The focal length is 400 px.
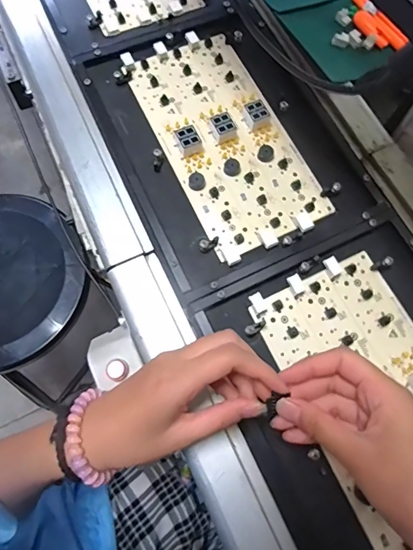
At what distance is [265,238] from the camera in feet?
1.299

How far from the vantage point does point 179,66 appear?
450 mm

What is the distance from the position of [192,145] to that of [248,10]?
0.210 meters

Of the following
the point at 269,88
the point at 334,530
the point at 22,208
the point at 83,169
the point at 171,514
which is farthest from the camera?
the point at 22,208

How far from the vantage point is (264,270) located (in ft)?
1.255

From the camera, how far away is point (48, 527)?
0.477 metres

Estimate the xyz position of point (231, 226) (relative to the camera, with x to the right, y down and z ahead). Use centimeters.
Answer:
(2.5, -4.9, 40.0)

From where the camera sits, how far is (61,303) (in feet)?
2.230

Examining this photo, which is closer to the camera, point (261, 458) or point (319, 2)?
point (261, 458)

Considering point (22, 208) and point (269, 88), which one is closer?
point (269, 88)

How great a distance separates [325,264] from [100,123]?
274 millimetres

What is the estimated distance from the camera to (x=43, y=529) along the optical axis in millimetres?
474

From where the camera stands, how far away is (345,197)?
16.31 inches

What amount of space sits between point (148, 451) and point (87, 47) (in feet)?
1.397

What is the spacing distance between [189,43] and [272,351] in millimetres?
361

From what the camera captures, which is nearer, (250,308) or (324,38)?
(250,308)

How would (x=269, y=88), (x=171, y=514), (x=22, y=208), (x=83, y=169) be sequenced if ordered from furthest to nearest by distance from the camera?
(x=22, y=208) > (x=171, y=514) > (x=269, y=88) > (x=83, y=169)

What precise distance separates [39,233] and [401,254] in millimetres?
593

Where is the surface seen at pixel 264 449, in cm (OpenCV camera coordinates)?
(4.8, 14.4, 34.8)

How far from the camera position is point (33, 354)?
662 millimetres

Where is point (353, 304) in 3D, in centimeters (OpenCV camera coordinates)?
(13.8, 2.7, 38.4)

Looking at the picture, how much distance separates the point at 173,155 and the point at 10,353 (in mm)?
441

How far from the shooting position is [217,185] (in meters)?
0.412
